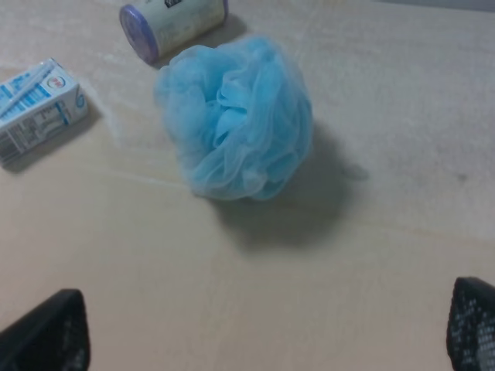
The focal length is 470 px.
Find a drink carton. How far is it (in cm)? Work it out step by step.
Pixel: (35, 108)
Endpoints: (15, 76), (48, 138)
Apparent size = sqrt((48 - 15)**2 + (138 - 76)**2) = 70 px
Actual size ~ 6.9 cm
Depth = focal length * actual size / apparent size = 470 * 6.9 / 70 = 46.3 cm
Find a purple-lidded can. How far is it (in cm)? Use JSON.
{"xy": [171, 23], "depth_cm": 53.7}
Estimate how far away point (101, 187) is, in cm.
45.5
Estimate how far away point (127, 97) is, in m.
0.53
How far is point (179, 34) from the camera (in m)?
0.55
